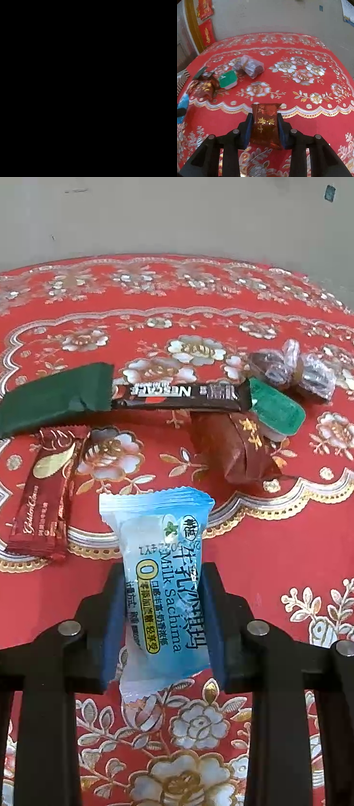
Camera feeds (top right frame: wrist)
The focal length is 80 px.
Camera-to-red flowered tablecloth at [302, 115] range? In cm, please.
Roughly 13.1 cm

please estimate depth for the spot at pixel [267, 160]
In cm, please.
Roughly 8.9 cm

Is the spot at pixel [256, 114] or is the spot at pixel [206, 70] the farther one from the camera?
The spot at pixel [206, 70]

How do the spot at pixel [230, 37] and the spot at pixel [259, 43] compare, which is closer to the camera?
The spot at pixel [259, 43]

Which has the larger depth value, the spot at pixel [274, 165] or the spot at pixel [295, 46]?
The spot at pixel [295, 46]

